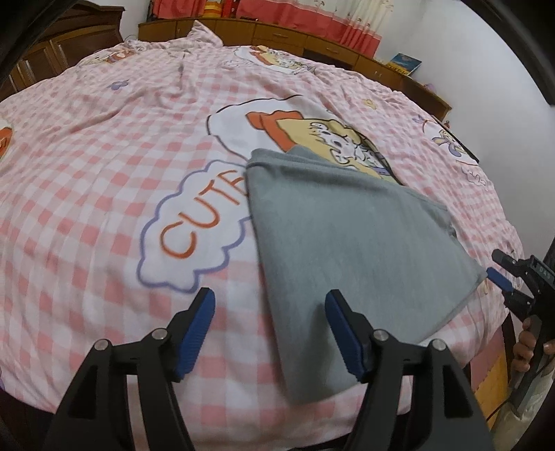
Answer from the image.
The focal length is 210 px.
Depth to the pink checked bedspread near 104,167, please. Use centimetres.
17.2 centimetres

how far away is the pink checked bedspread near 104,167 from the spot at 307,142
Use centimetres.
25.2 centimetres

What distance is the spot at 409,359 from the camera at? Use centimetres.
6.0 centimetres

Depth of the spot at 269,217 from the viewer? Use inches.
6.2 inches

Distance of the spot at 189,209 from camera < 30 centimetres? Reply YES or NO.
YES

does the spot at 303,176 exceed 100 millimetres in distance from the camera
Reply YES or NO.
YES

